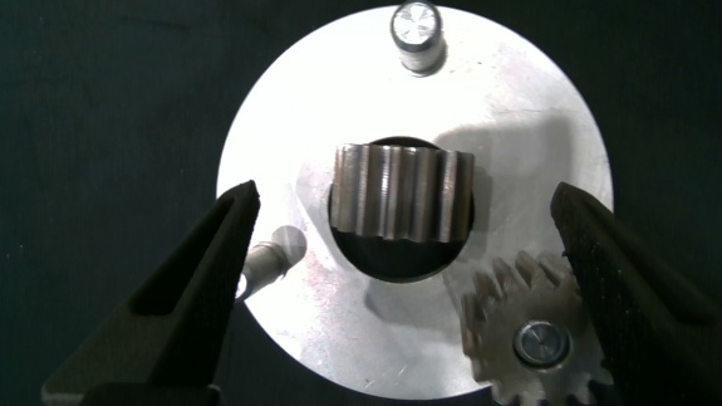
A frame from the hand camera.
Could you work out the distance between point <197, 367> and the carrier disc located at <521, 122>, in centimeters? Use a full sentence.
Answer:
Point <197, 367> and the carrier disc located at <521, 122> sit about 11.3 cm from each other.
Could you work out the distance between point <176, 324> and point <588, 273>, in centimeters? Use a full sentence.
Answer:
Point <176, 324> and point <588, 273> sit about 9.5 cm from each other.
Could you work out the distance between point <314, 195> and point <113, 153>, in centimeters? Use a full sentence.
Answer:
Point <314, 195> and point <113, 153> sit about 8.9 cm from each other.
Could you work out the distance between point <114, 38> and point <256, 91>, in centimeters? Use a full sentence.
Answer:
Point <114, 38> and point <256, 91> sit about 6.8 cm from each other.
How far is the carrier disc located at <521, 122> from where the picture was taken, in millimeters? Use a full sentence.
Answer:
The estimated depth of the carrier disc located at <521, 122> from the camera is 128 mm.
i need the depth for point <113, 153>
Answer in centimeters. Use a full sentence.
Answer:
Point <113, 153> sits 16.7 cm from the camera.
